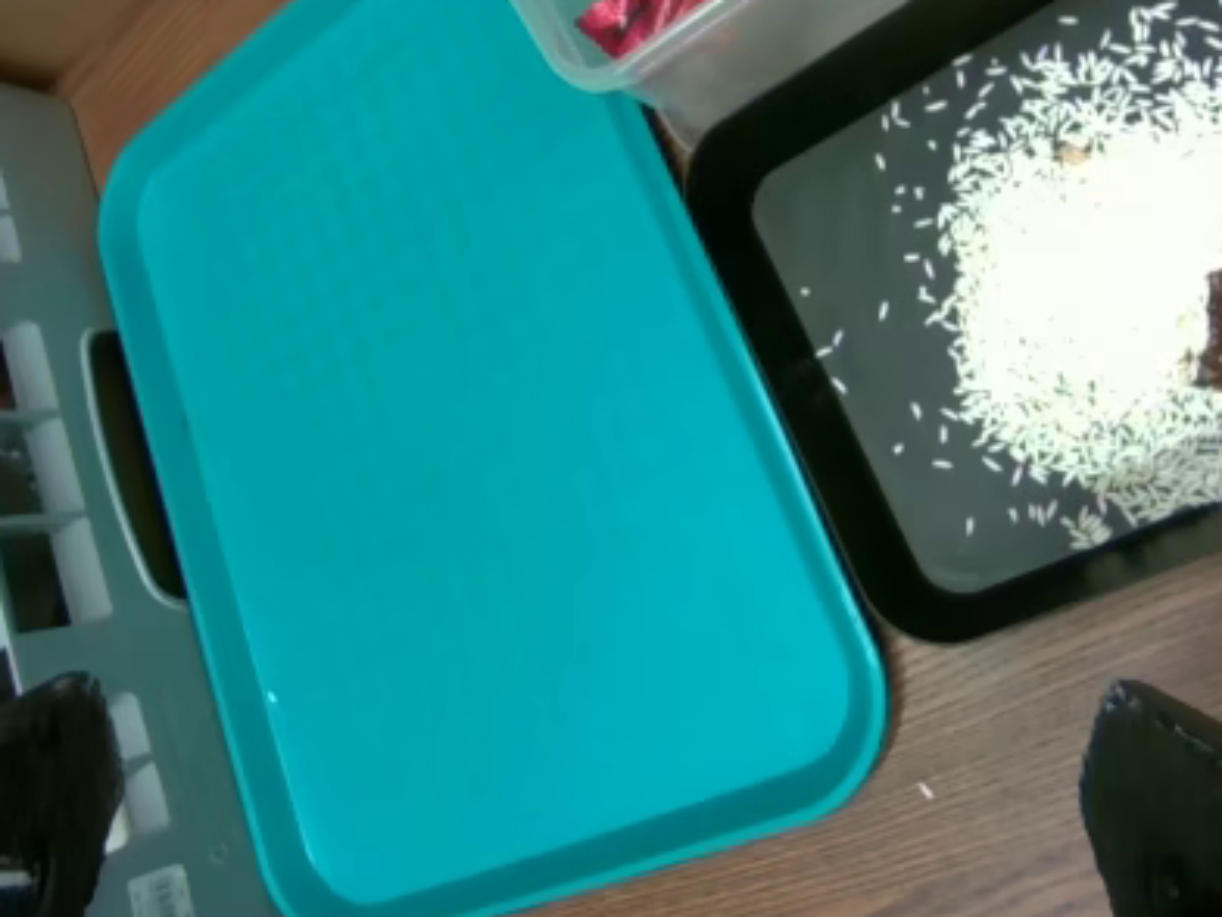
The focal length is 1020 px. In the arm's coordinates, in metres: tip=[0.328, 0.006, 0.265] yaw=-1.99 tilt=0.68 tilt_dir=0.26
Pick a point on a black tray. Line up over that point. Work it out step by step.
Black tray: at (949, 597)
Spot straight below the gripper: (971, 528)
Error right in the image ≈ -0.007 m
Error up in the image ≈ -0.023 m
Image right, in the arm's axes = (cos(yaw), sin(yaw)) = (cos(-1.99), sin(-1.99)) = (-0.407, -0.913)
Image up, in the arm's axes = (-sin(yaw), cos(yaw)) = (0.913, -0.407)
Move = error right * image right + error up * image up = -0.007 * (-0.407, -0.913) + (-0.023) * (0.913, -0.407) = (-0.018, 0.016) m
New position = tip + move = (0.328, 0.006) + (-0.018, 0.016) = (0.310, 0.022) m
Length of the move = sqrt((-0.018)^2 + 0.016^2) = 0.024 m
Already lined up (within 0.02 m)? 0.024 >= 0.02, so no
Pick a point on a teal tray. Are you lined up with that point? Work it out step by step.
Teal tray: at (547, 665)
Spot straight below the gripper: (971, 528)
Error right in the image ≈ -0.164 m
Error up in the image ≈ -0.062 m
Image right, in the arm's axes = (cos(yaw), sin(yaw)) = (cos(-1.99), sin(-1.99)) = (-0.407, -0.913)
Image up, in the arm's axes = (-sin(yaw), cos(yaw)) = (0.913, -0.407)
Move = error right * image right + error up * image up = -0.164 * (-0.407, -0.913) + (-0.062) * (0.913, -0.407) = (0.010, 0.175) m
New position = tip + move = (0.328, 0.006) + (0.010, 0.175) = (0.338, 0.181) m
Length of the move = sqrt(0.010^2 + 0.175^2) = 0.175 m
Lined up (within 0.02 m)? 0.175 >= 0.02, so no
